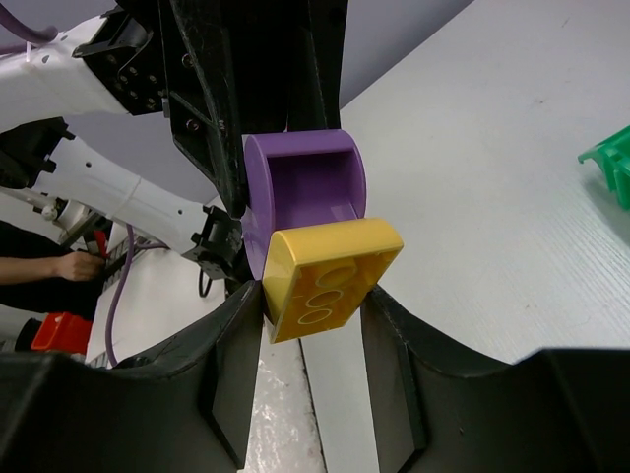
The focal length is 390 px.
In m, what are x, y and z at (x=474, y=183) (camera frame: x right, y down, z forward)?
(0.200, -0.063, 0.474)

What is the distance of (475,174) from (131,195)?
0.427 m

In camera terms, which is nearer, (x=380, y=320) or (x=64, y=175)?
(x=380, y=320)

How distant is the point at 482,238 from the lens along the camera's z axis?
43.2cm

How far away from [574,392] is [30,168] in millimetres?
509

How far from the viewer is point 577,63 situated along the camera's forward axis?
1.529ft

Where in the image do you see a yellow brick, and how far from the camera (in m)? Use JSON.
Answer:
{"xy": [330, 277], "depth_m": 0.110}

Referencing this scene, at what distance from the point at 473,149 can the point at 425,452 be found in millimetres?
498

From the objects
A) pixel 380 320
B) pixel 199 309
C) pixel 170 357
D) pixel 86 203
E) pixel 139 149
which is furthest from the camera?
pixel 139 149

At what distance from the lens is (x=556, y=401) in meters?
0.032

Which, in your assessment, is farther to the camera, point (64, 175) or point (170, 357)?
point (64, 175)

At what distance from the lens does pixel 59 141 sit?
435mm

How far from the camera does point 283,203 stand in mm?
123

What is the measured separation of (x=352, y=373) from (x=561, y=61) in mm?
465

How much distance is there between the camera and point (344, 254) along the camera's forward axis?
10.2 cm

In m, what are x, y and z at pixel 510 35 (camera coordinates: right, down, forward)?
(0.290, -0.290, 0.559)

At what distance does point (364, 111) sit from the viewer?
2.269 feet

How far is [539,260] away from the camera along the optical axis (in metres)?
0.382
